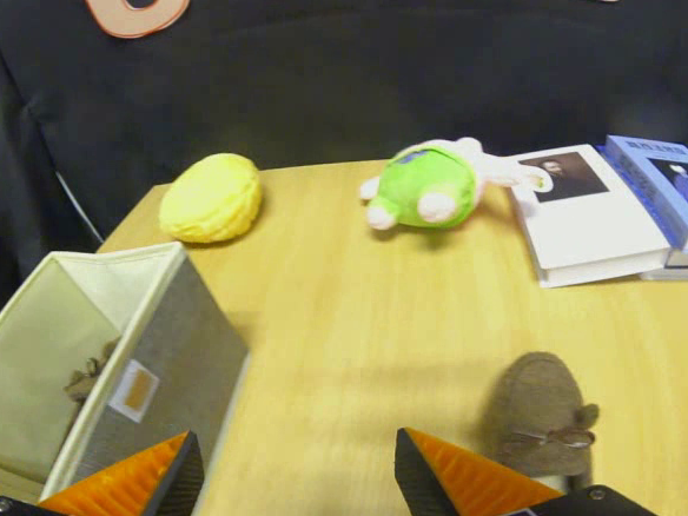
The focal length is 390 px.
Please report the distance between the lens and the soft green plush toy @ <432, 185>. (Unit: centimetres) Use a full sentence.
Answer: The soft green plush toy @ <432, 185> appears at a camera distance of 42.8 cm.
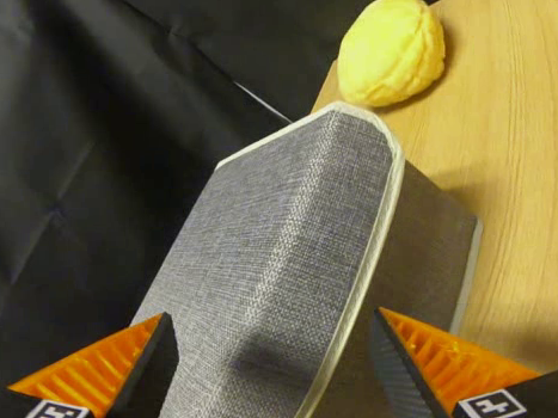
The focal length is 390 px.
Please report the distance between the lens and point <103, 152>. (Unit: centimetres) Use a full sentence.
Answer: Point <103, 152> appears at a camera distance of 84.2 cm.
